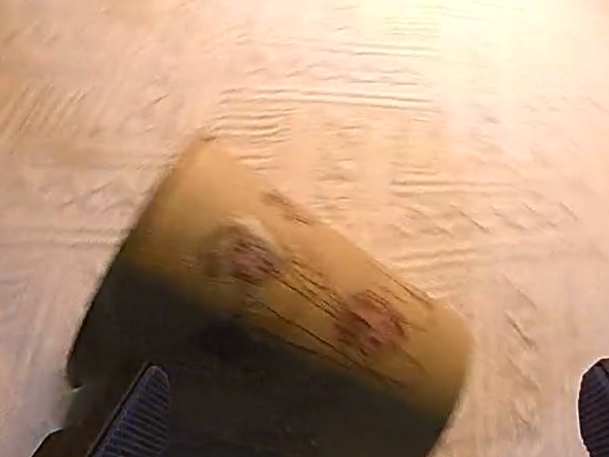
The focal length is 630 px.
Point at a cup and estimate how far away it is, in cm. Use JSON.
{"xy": [279, 324], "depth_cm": 12.8}
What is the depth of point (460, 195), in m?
0.249
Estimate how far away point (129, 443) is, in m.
0.093
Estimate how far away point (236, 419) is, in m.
0.133
